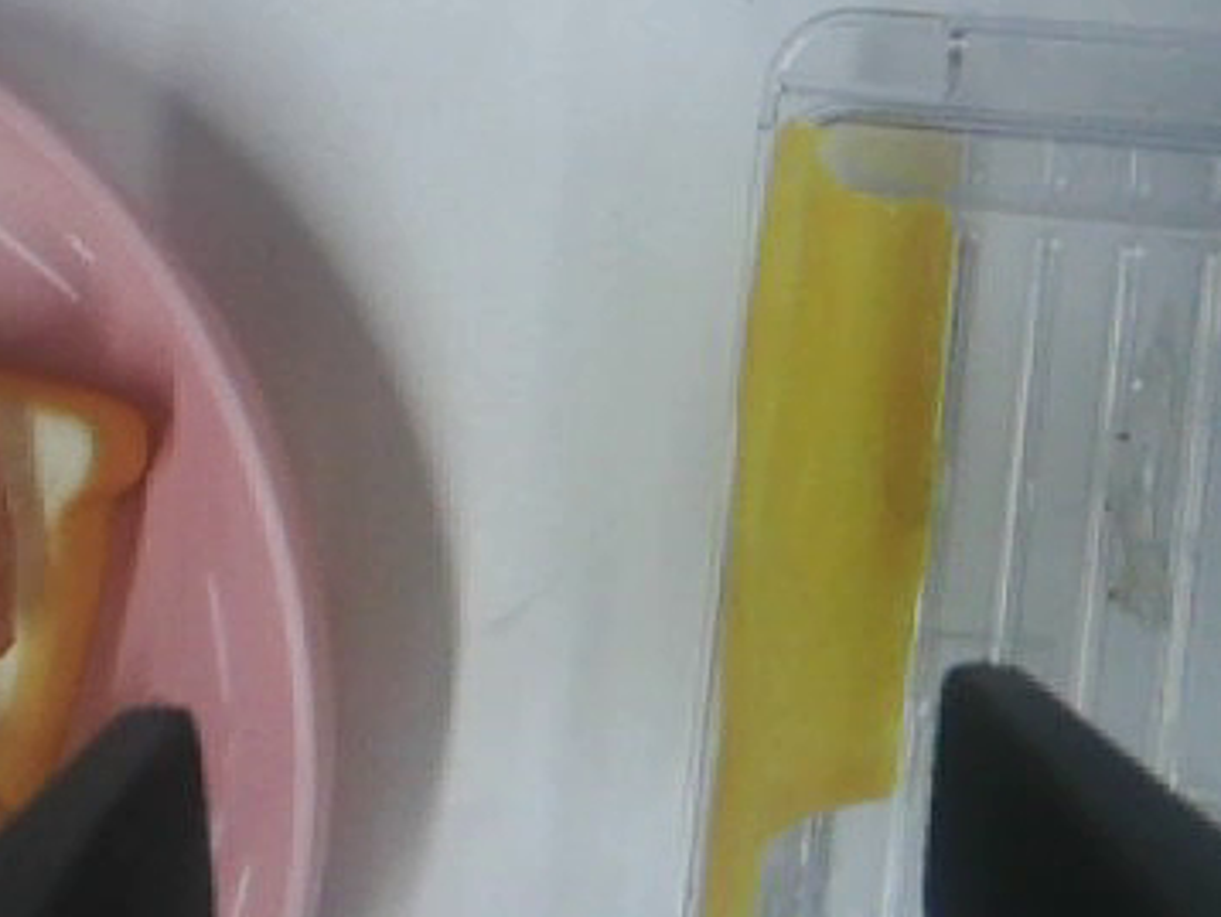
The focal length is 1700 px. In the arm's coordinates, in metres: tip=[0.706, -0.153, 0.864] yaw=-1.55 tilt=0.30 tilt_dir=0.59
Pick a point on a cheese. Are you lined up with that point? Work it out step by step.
Cheese: pixel (827, 495)
Going straight down, the gripper lands at: (661, 495)
Offset right in the picture ≈ 0.023 m
Offset up in the picture ≈ 0.005 m
Picture right, in the arm's axes = (cos(yaw), sin(yaw)) = (cos(-1.55), sin(-1.55)) = (0.021, -1.000)
Picture up, in the arm's axes = (-sin(yaw), cos(yaw)) = (1.000, 0.021)
Move = offset right * picture right + offset up * picture up = 0.023 * (0.021, -1.000) + 0.005 * (1.000, 0.021) = (0.005, -0.023) m
Target = tip + move = (0.706, -0.153) + (0.005, -0.023) = (0.711, -0.176) m
Length of the move = sqrt(0.005^2 + (-0.023)^2) = 0.024 m
Lined up (within 0.02 m)? 0.024 >= 0.02, so no
